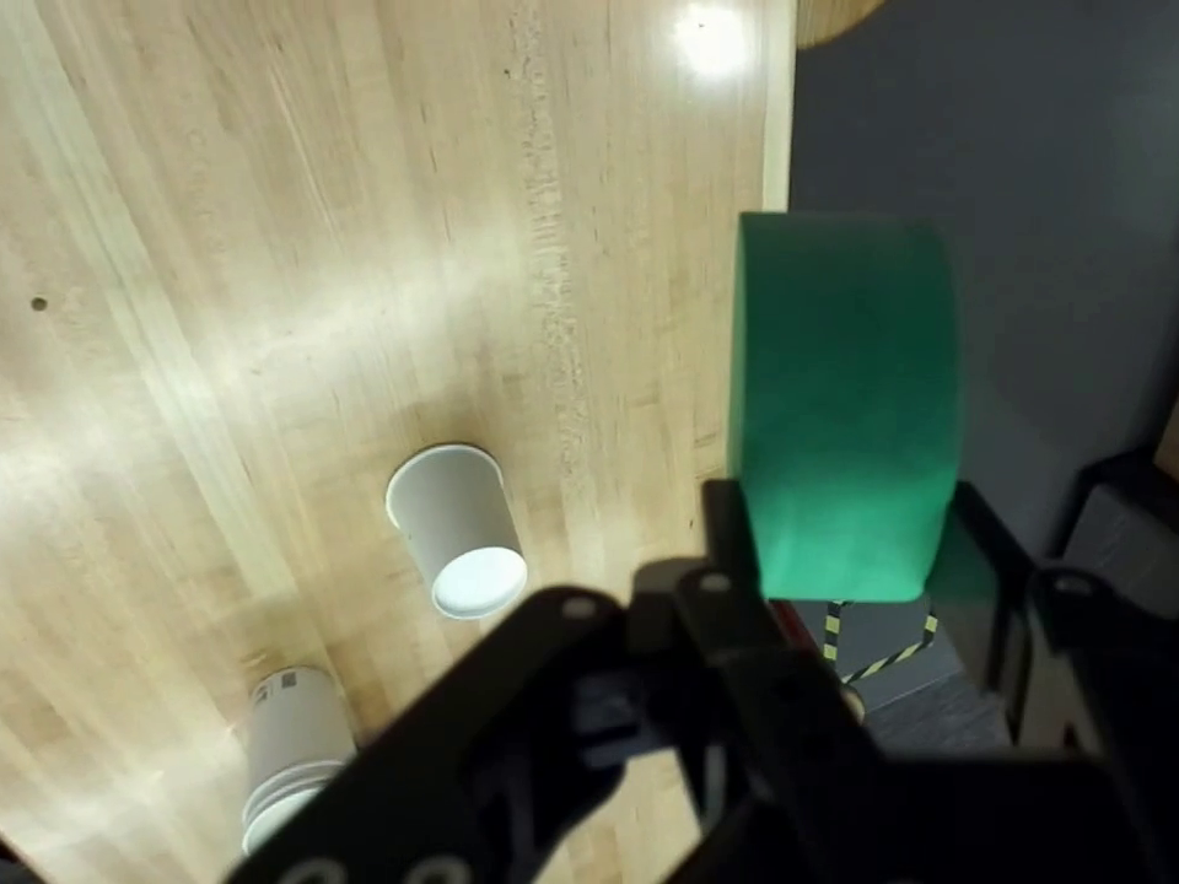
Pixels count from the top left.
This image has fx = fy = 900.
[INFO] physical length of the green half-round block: 0.073 meters
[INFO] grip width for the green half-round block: 0.039 meters
